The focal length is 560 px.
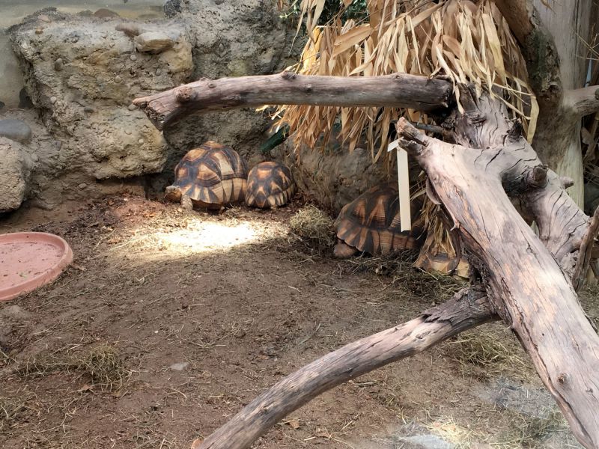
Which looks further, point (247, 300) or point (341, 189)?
point (341, 189)

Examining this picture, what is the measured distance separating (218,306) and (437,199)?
176cm

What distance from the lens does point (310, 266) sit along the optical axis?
13.6ft

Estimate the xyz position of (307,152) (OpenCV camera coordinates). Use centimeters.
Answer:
(8, -70, 546)

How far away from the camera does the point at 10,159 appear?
5047 mm

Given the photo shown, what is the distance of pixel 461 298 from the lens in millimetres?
1858

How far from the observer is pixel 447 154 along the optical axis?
2.33 metres

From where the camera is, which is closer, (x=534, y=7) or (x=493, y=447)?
(x=493, y=447)

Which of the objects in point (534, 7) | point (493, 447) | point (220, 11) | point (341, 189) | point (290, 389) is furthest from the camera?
point (220, 11)

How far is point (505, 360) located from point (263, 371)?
1321mm

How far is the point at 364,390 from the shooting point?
2.79 meters

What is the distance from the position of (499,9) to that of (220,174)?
3.27 metres

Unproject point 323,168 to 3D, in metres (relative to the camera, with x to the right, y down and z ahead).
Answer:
(0.22, -0.51, 5.15)

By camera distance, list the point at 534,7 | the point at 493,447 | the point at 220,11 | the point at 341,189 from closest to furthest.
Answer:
the point at 493,447 < the point at 534,7 < the point at 341,189 < the point at 220,11

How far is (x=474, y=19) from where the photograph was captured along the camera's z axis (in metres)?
3.23

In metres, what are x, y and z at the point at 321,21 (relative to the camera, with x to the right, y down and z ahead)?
(0.22, -2.03, 5.60)

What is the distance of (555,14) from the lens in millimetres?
3270

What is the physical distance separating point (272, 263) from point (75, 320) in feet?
4.64

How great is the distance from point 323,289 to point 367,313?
1.31 feet

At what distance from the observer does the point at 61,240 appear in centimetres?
450

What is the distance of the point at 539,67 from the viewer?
322 centimetres

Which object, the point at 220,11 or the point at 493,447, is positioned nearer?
the point at 493,447

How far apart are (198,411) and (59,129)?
3858 mm
